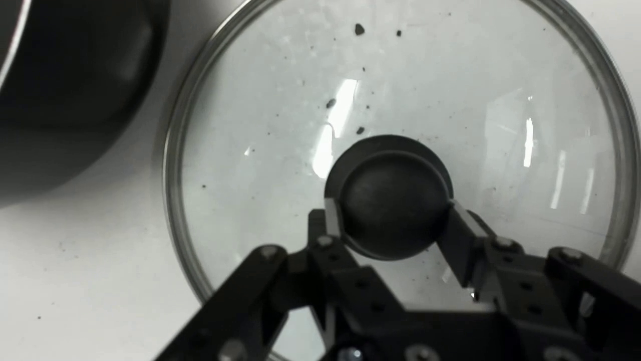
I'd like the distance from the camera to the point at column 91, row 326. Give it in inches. 9.7 in
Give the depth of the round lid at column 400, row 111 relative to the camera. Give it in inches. 8.1 in
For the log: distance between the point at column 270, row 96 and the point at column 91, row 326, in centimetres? 19.4 cm
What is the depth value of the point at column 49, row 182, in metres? 0.177 m
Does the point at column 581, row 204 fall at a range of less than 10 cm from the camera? No
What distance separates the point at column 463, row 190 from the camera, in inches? 8.2 in
